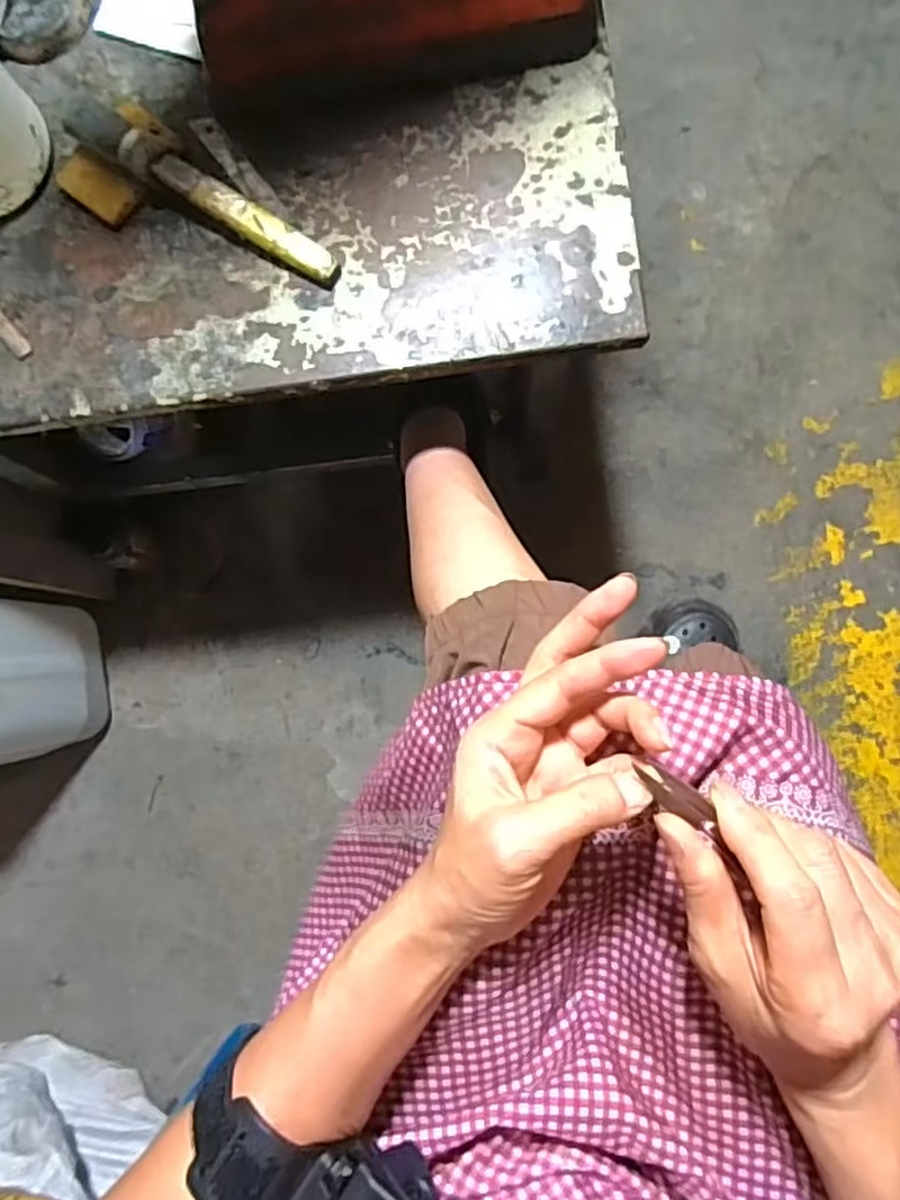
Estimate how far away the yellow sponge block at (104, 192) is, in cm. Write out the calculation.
Endpoints: (64, 159), (135, 212)
Real span ≈ 5.6 cm
Apparent span = sqrt((135 - 64)^2 + (212 - 159)^2) = 89 px
Focal length ≈ 730 px
Distance from the camera = focal length * real span / apparent span = 730 * 5.6 / 89 = 45.9 cm
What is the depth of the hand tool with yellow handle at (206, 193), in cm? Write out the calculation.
Endpoints: (116, 110), (337, 282)
Real span ≈ 16.9 cm
Apparent span = sqrt((337 - 116)^2 + (282 - 110)^2) = 280 px
Distance from the camera = focal length * real span / apparent span = 730 * 16.9 / 280 = 44.1 cm
